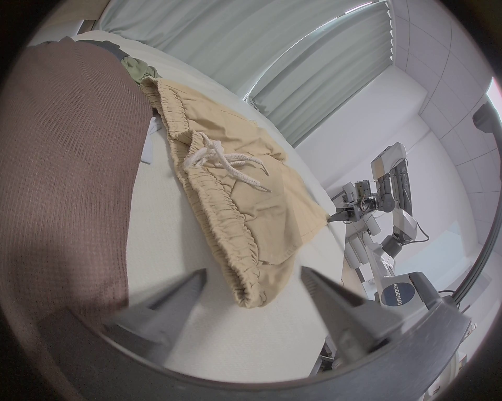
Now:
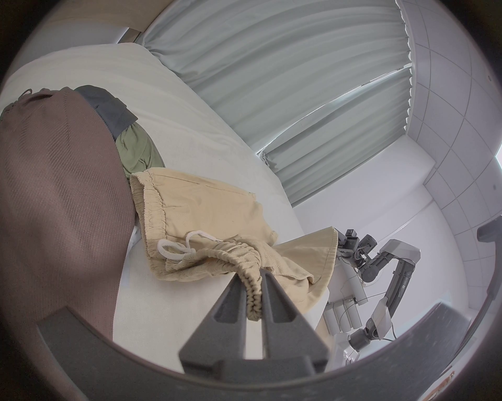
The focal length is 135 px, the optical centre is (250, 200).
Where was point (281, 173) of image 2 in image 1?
[273, 116]
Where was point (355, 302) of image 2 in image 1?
[369, 233]
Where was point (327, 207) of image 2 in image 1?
[326, 144]
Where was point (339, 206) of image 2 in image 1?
[338, 141]
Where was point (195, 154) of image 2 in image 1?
[189, 86]
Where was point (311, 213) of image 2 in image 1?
[311, 153]
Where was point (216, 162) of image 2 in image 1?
[211, 95]
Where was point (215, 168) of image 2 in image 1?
[211, 98]
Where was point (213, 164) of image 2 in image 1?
[209, 95]
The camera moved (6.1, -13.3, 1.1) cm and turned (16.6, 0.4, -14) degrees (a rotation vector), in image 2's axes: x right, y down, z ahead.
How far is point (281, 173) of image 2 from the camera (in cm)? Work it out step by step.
In image 1: (273, 116)
Lens distortion: too large to triangulate
Estimated depth ≈ 176.8 cm
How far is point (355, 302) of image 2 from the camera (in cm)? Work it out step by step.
In image 1: (369, 233)
Lens distortion: too large to triangulate
Estimated depth ≈ 146.3 cm
